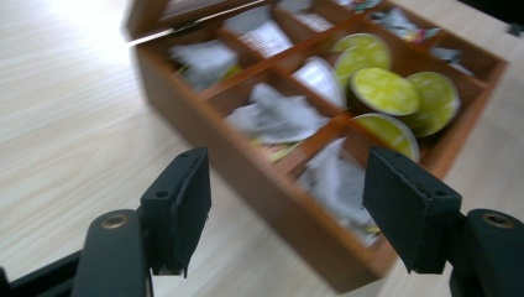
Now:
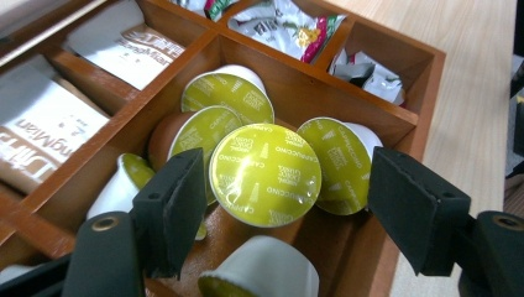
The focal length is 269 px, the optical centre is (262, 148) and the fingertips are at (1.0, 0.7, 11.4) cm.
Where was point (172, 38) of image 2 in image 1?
[326, 19]
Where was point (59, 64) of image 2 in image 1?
[275, 12]
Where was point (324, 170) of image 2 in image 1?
[420, 100]
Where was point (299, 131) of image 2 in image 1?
[406, 78]
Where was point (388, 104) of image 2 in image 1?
[466, 76]
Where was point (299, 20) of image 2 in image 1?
[409, 26]
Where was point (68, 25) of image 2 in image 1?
out of view
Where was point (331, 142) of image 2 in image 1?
[427, 87]
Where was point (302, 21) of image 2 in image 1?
[410, 27]
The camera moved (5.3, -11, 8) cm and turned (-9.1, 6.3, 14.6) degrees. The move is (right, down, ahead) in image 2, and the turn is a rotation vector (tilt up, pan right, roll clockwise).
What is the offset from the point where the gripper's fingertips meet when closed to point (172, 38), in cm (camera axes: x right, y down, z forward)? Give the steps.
In image 1: (326, 19)
Lens distortion: small
Without the rotation = (326, 19) rotated by (9.1, -6.3, -14.6) degrees = (258, -45)
Disparity in x = 258 - 172 = 86 px
Pixels from centre = 258 - 262 = -4 px
Depth = (focal length * move right - pixels from centre * move ahead) / disparity = (269 * 5.3 - (-4) * 8) / 86 = (1425.7 - (-32)) / 86 = 1457.7 / 86 = 16.9 cm
Right of the camera = (x - centre x) * depth / focal length = (172 - 262) * 16.9 / 269 = -5.7 cm
Down from the camera = (y - centre y) * depth / focal length = (38 - 148) * 16.9 / 269 = -6.9 cm
From the fingertips = (right, down, depth) - fingertips = (-5.7, -6.9, 16.9) - (1.0, 0.7, 11.4) = (-6.7, -7.6, 5.5) cm
Between the fingers? no
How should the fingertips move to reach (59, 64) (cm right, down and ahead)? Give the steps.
In image 1: (275, 12)
Lens distortion: small
Without the rotation = (275, 12) rotated by (9.1, -6.3, -14.6) degrees = (201, -43)
Disparity in x = 201 - 59 = 142 px
Pixels from centre = 201 - 262 = -61 px
Depth = (focal length * move right - pixels from centre * move ahead) / disparity = (269 * 5.3 - (-61) * 8) / 142 = (1425.7 - (-488)) / 142 = 1913.7 / 142 = 13.5 cm
Right of the camera = (x - centre x) * depth / focal length = (59 - 262) * 13.5 / 269 = -10.2 cm
Down from the camera = (y - centre y) * depth / focal length = (64 - 148) * 13.5 / 269 = -4.2 cm
From the fingertips = (right, down, depth) - fingertips = (-10.2, -4.2, 13.5) - (1.0, 0.7, 11.4) = (-11.2, -4.9, 2.1) cm
Between the fingers? no
